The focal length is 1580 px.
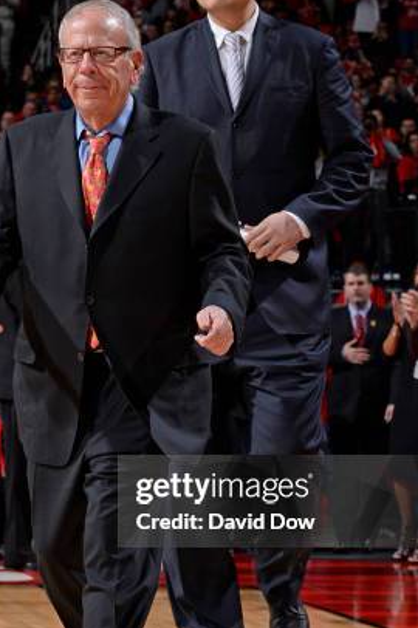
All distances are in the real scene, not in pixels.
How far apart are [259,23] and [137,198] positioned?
1.40 meters

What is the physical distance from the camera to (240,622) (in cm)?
520

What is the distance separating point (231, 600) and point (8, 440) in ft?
14.2

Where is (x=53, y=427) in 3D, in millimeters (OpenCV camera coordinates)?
(-378, 276, 3837)

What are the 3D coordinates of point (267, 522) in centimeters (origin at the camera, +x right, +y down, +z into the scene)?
(18, 64, 486)

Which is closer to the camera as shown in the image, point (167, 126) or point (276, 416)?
point (167, 126)

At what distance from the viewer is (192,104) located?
5029 mm

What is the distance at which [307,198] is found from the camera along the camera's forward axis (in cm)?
486

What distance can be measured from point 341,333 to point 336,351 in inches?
5.1

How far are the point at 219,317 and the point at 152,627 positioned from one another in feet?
11.4

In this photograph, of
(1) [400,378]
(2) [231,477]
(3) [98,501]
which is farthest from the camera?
(1) [400,378]

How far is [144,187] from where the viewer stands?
392 cm

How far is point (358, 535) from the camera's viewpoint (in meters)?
10.1

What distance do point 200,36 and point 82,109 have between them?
4.05ft

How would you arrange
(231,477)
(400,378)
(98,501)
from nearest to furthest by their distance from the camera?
(98,501), (231,477), (400,378)

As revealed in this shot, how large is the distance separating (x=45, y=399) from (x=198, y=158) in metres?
0.72

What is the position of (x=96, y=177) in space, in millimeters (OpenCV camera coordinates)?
(-281, -343, 3971)

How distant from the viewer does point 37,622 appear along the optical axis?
6952 mm

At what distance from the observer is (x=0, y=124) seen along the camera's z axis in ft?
54.1

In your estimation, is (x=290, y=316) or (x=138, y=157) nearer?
(x=138, y=157)

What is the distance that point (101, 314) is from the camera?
12.5ft

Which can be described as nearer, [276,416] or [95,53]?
[95,53]

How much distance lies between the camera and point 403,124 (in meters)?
15.3
